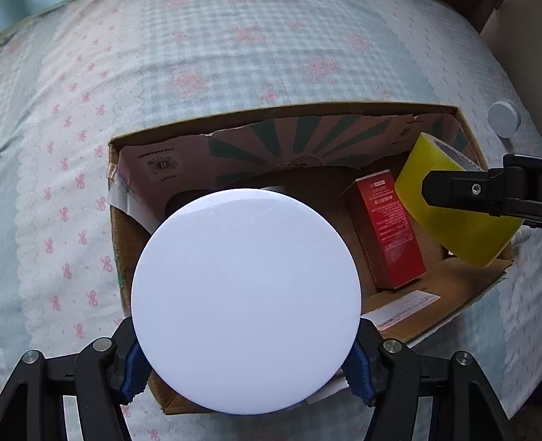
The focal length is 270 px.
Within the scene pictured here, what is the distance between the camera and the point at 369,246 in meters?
0.232

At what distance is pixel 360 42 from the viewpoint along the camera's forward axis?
0.323 metres

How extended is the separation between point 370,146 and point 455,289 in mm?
144

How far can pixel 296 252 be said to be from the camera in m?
0.070

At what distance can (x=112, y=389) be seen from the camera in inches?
2.18

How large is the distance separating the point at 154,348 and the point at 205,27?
37.9cm

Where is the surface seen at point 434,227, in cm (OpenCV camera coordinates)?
(9.0, 0.3, 12.7)

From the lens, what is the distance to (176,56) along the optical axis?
10.58 inches

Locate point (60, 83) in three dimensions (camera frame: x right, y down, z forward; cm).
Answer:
(-27.1, -18.6, 23.7)

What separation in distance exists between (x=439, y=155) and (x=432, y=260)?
180mm

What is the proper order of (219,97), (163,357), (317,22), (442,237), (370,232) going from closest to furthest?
(163,357) → (442,237) → (370,232) → (219,97) → (317,22)

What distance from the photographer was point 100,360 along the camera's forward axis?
0.200ft

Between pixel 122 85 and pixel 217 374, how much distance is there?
1.037ft

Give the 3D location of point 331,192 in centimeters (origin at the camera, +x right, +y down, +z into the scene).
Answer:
(5.8, -2.7, 25.3)

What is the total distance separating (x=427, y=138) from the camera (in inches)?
5.32

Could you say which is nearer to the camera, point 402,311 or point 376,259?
point 402,311

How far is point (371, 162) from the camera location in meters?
0.267

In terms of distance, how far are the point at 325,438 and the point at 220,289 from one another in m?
0.243

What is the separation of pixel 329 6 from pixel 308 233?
0.461 metres

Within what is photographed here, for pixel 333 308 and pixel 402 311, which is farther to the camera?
pixel 402 311

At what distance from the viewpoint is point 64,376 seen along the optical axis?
0.055 m

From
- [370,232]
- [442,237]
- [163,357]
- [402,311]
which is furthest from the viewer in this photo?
[370,232]

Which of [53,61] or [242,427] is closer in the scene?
[242,427]
